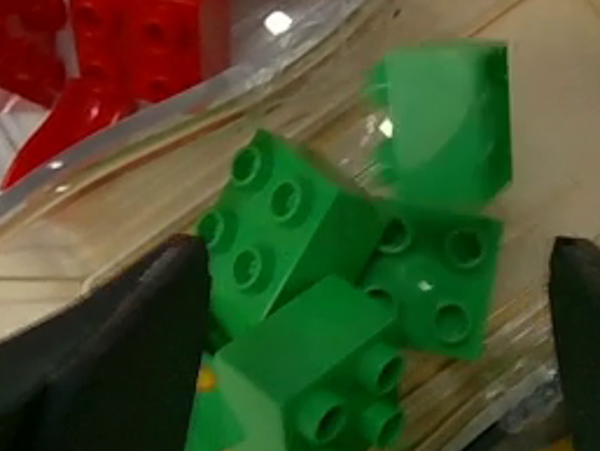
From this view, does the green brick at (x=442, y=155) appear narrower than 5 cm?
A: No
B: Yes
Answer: B: Yes
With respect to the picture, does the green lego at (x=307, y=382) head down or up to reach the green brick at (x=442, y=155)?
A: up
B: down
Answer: A: up
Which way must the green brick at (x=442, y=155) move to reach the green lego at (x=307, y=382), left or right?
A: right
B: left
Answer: B: left
